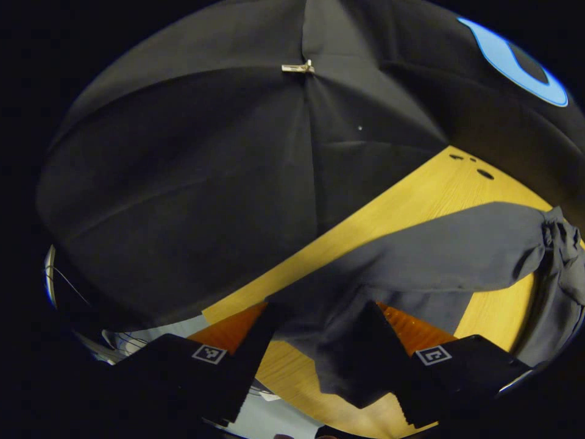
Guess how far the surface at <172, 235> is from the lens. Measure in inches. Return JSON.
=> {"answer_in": 18.4}
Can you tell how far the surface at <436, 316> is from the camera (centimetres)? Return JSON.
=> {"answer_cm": 11.8}
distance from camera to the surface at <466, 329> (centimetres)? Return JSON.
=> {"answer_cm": 9.6}
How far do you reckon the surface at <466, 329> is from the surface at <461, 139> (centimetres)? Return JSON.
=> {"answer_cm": 61.2}
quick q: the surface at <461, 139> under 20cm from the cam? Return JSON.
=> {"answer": false}
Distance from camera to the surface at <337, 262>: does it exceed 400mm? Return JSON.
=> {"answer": false}
